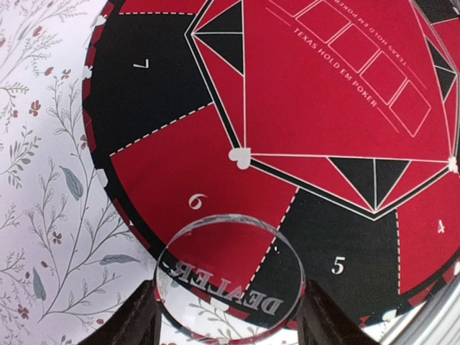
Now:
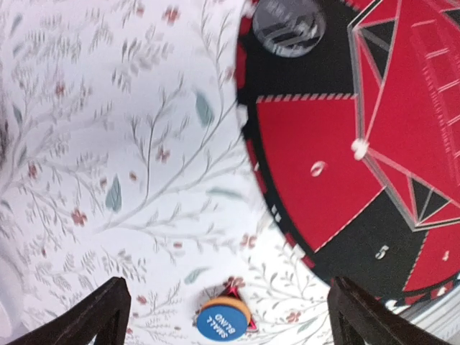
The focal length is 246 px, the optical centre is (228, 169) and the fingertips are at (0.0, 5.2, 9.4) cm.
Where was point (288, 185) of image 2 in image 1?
[171, 232]
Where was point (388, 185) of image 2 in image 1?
[303, 182]
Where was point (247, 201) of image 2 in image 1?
[139, 260]
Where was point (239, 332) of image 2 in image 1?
out of view
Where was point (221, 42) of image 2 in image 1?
[72, 114]
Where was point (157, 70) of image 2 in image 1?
[34, 160]
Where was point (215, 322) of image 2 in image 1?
out of view
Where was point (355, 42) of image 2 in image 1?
[198, 46]
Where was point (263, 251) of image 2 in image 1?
[179, 312]
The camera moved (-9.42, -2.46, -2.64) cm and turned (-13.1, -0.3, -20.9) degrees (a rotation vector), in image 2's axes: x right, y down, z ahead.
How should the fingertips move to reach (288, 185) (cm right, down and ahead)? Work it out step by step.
Match in image 1: (171, 232)
Lens distortion: small
Corrected for the turn = (171, 232) rotated by (13.1, 0.3, 20.9) degrees = (165, 152)
Disparity in x = 165 − 288 = -123 px
Pixels from centre = 165 − 228 = -63 px
Depth = (focal length × move right − pixels from centre × move ahead) / disparity = (246 × (-9.42) − (-63) × (-2.64)) / (-123) = (-2317.32 − 166.32) / (-123) = -2483.64 / (-123) = 20.2 cm
Right of the camera ≈ 5.1 cm
Down from the camera ≈ 1.4 cm
Offset = (right, down, depth) − fingertips = (5.1, 1.4, 20.2) − (0.0, 5.2, 9.4) = (5.1, -3.8, 10.8) cm
Between the fingers? no
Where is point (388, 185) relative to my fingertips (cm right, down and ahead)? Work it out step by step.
Match in image 1: (303, 182)
Lens distortion: too large to triangulate
Estimated depth ≈ 19.5 cm
Right of the camera ≈ 14.9 cm
Down from the camera ≈ 1.5 cm
Offset = (right, down, depth) − fingertips = (14.9, 1.5, 19.5) − (0.0, 5.2, 9.4) = (14.9, -3.7, 10.1) cm
Between the fingers? no
